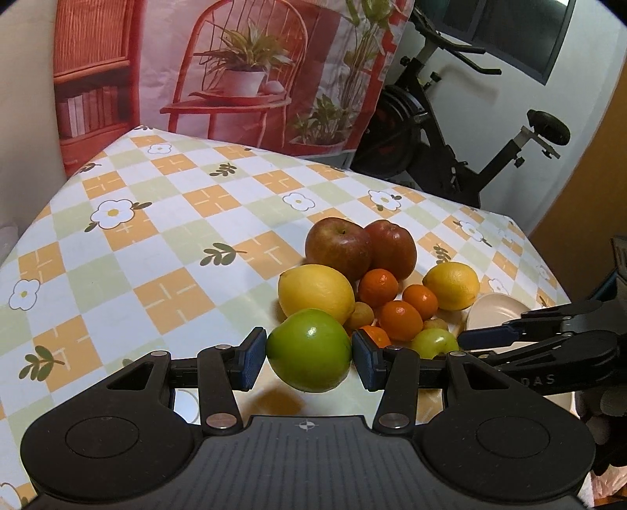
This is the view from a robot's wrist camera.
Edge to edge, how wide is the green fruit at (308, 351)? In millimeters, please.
That'd be about 41 mm.

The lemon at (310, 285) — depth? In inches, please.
I'd estimate 8.7 in.

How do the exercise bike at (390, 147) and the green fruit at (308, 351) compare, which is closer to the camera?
The green fruit.

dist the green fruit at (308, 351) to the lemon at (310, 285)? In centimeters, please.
roughly 9.1 cm

